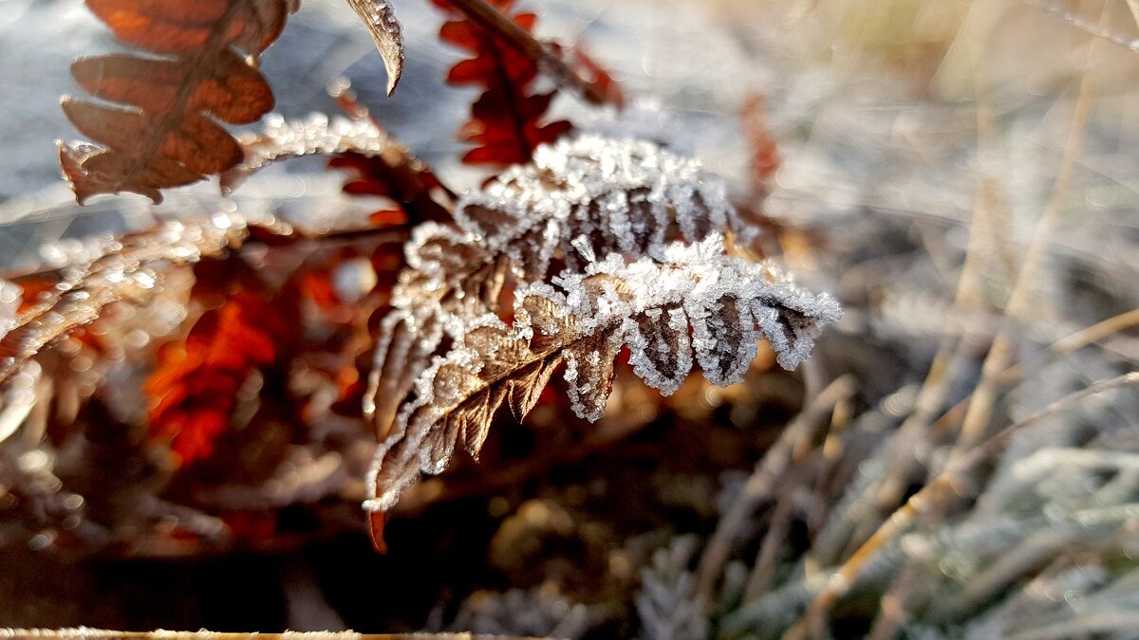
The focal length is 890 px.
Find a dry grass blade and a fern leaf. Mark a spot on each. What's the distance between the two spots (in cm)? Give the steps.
Dry grass blade: at (764, 485), depth ~ 14.3 cm
Fern leaf: at (594, 346), depth ~ 8.7 cm
Gap across the image ~ 3.8 cm
Depth gap = 14.3 - 8.7 = 5.6 cm
Distance = sqrt(gap across the image**2 + depth gap**2) = sqrt(3.8**2 + 5.6**2) = 6.8 cm
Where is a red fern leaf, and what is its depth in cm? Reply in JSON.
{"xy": [215, 361], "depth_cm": 12.8}
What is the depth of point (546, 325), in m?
0.09
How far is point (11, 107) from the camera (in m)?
0.20
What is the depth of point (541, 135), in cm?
13.1
